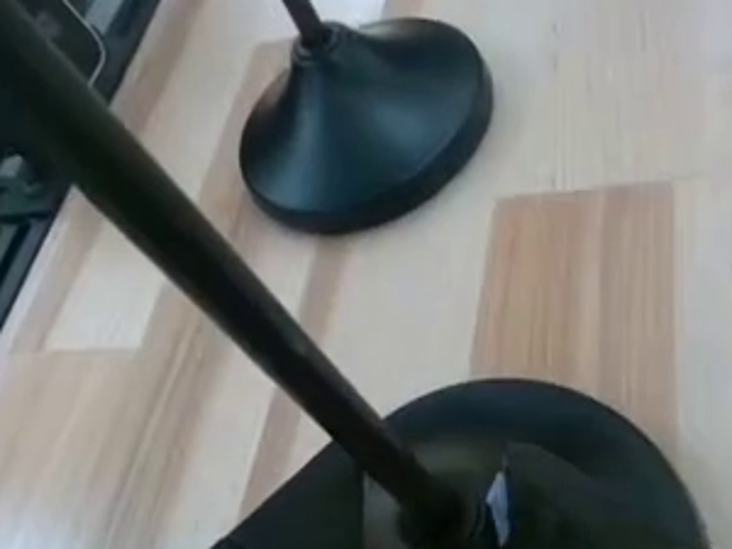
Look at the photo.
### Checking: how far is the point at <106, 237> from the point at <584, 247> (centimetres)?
Just about 13.5 centimetres.

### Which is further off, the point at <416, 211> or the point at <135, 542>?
The point at <416, 211>, it's more distant.

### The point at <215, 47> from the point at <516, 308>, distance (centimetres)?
About 15.3 centimetres.

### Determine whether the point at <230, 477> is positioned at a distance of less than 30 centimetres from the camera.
Yes.

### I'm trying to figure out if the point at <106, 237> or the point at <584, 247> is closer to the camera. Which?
The nearer one is the point at <584, 247>.

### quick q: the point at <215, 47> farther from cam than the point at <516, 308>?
Yes.

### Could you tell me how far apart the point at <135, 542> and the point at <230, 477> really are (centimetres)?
Roughly 2.4 centimetres.

